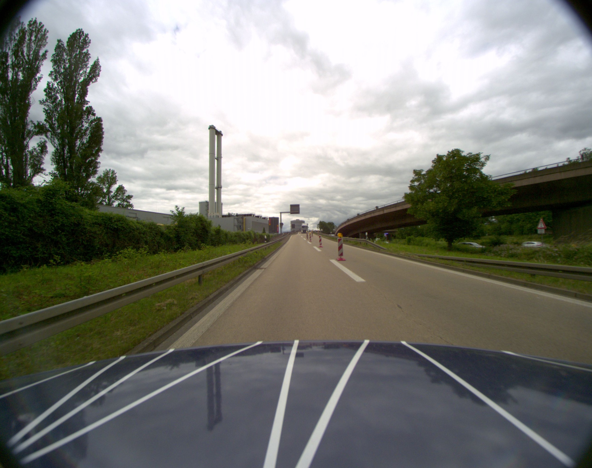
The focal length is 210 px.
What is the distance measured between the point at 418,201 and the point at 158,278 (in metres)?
17.3

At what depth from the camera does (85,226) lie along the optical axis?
889cm

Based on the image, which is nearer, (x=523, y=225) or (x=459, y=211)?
(x=459, y=211)

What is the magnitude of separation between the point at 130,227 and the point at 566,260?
20.6 meters

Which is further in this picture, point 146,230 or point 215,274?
point 146,230

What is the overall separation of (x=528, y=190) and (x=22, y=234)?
3728cm

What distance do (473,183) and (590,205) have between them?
17909 mm

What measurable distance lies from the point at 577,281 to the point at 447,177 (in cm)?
1118

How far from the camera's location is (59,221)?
8101 millimetres

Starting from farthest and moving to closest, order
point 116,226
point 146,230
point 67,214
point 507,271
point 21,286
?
point 146,230 > point 116,226 > point 67,214 > point 507,271 > point 21,286

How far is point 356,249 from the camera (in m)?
18.5

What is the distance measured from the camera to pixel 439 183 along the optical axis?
47.7 feet

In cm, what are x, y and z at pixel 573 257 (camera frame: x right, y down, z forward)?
(1152, 89, 867)

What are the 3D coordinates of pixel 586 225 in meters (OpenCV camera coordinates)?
(28.37, -1.07, 20.39)

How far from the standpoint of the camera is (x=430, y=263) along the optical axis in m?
9.57

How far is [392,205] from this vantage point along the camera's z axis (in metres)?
34.3

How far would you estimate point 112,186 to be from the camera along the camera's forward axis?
229 feet

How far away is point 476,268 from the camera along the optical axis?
7.51 m

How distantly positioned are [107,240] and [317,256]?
11.7 metres

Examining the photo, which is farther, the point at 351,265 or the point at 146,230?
the point at 146,230

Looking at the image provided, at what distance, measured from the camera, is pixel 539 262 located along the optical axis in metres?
9.31

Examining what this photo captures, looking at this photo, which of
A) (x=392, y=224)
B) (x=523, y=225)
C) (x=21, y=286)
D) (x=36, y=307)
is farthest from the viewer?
(x=523, y=225)

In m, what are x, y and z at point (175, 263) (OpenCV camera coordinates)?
(-5.70, 1.25, 9.72)
